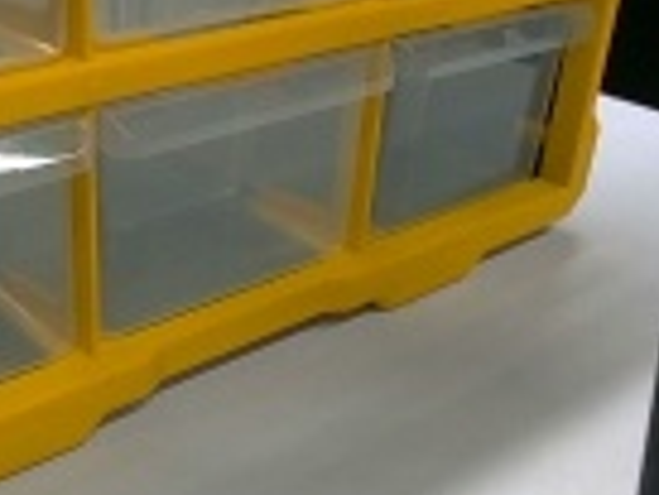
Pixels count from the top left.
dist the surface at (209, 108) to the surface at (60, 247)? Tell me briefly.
I'd say 0.061 meters.
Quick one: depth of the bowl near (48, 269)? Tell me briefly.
This photo doesn't show any bowl.
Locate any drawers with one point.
(69, 84)
